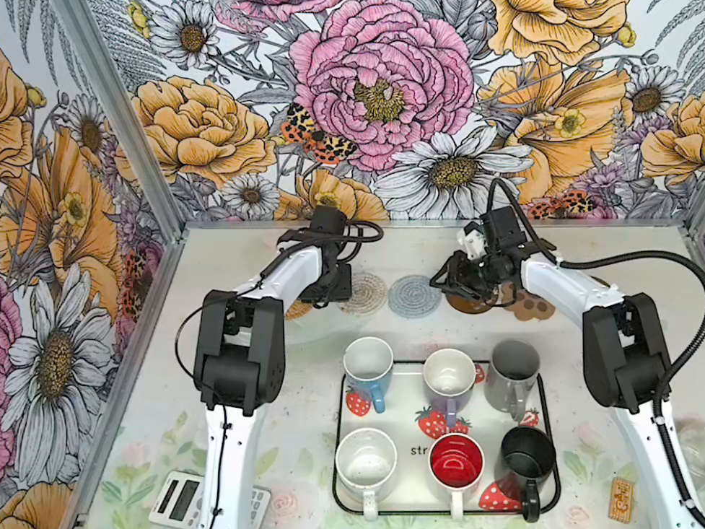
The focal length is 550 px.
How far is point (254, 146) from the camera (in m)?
1.127
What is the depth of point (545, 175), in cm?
119.5
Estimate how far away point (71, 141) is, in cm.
91.3
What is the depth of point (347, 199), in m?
1.243
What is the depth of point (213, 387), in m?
0.643
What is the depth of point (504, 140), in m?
1.120
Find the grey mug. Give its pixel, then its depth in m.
(514, 361), 0.908 m
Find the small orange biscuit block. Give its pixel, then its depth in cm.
(620, 508), 83.1 cm
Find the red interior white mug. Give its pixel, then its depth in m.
(456, 461), 0.871 m
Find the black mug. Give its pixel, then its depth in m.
(529, 453), 0.880 m
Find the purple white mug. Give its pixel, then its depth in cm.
(450, 372), 93.1 cm
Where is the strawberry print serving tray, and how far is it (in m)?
(419, 436), 0.927 m
